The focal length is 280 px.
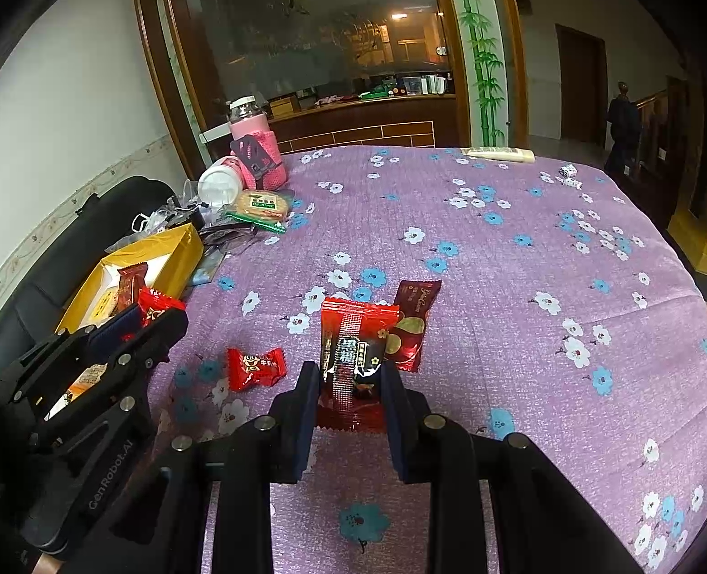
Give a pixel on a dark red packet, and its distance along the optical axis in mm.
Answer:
[414,321], 193 mm

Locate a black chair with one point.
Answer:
(101, 217)

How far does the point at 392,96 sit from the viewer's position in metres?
0.921

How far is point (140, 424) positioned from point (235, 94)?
64.58 inches

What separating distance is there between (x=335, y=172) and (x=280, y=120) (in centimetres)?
83.7

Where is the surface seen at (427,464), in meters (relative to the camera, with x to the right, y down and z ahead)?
(0.021, 0.050, 0.065)

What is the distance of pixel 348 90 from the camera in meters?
1.074

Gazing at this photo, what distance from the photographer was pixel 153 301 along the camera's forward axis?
12.6 centimetres

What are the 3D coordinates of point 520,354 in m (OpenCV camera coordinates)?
(0.116, 0.046, 0.164)

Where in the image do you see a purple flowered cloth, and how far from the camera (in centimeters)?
[509, 272], 22.3 centimeters

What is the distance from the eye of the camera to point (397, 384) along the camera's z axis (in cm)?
9.9

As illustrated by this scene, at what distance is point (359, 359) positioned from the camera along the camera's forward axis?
12.0cm

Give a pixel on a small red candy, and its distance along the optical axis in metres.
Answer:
[255,367], 0.179 metres

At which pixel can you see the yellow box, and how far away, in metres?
(183, 258), 0.284 metres

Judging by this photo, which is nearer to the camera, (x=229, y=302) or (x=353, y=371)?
(x=353, y=371)

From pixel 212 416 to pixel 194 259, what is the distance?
214 millimetres

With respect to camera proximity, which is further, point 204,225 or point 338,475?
point 204,225

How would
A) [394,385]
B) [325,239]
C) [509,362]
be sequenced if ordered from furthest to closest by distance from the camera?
[325,239]
[509,362]
[394,385]

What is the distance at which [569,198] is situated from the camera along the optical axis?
0.977 ft

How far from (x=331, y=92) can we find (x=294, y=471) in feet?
4.683

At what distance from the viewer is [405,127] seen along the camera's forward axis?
957 millimetres

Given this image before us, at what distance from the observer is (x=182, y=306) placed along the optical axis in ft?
0.442
